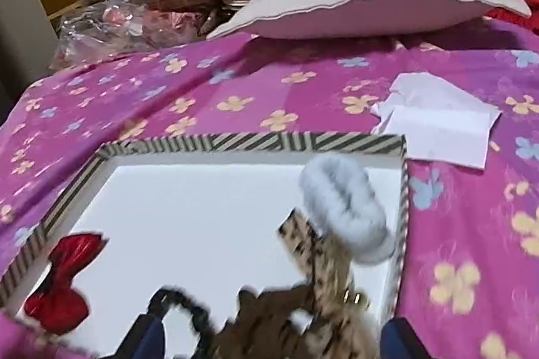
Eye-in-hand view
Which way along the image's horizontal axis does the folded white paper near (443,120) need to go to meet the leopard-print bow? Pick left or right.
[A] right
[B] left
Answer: B
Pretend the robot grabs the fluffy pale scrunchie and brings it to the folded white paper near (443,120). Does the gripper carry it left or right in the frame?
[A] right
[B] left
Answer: A
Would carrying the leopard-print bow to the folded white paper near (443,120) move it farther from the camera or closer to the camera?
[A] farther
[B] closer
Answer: A
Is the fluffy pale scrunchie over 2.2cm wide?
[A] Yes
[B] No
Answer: A
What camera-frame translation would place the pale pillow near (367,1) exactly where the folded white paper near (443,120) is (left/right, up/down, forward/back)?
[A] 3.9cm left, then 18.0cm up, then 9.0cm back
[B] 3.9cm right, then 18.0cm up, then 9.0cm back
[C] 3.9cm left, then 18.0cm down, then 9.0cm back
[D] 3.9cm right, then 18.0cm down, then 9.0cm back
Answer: D
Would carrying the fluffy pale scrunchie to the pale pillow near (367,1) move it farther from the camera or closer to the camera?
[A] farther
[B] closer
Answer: A
